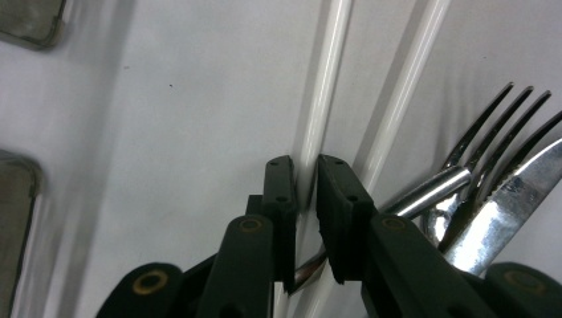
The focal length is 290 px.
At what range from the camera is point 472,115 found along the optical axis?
0.105 m

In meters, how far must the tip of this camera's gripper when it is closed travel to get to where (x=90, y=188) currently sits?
0.087

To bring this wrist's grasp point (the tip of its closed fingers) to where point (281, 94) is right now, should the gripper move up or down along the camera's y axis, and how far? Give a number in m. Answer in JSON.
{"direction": "up", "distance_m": 0.032}

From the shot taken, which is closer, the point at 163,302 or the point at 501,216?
the point at 163,302

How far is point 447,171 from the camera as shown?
0.105m

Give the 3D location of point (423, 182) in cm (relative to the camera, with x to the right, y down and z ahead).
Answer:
(5.3, 0.9, 10.7)

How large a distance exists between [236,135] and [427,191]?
0.243 ft

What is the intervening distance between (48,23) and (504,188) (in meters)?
0.176

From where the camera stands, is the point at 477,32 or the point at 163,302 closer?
the point at 163,302

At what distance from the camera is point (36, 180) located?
11.4 centimetres

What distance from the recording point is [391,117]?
0.350 feet

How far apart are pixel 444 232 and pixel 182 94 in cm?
11.0

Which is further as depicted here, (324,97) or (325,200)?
(324,97)

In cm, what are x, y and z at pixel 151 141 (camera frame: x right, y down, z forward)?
(-5.1, -0.7, 11.3)

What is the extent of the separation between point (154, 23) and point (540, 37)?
141 mm

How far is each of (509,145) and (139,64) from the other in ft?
0.464

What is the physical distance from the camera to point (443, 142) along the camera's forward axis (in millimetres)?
106

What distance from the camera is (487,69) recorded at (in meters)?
0.103

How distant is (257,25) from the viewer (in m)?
0.107

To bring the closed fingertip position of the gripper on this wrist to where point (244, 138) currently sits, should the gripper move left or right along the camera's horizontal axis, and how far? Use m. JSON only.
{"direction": "left", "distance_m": 0.023}

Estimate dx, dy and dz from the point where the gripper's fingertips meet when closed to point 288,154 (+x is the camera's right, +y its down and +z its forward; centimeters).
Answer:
(-0.7, -0.9, -1.0)

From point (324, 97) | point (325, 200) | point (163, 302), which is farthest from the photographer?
point (324, 97)

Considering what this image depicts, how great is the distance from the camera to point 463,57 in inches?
4.07

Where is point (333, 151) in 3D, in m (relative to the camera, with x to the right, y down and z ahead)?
(0.018, -0.003, 0.101)

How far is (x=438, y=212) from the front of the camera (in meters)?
0.106

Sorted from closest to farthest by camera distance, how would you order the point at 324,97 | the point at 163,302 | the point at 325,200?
the point at 163,302 → the point at 325,200 → the point at 324,97

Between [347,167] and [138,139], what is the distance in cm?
8.1
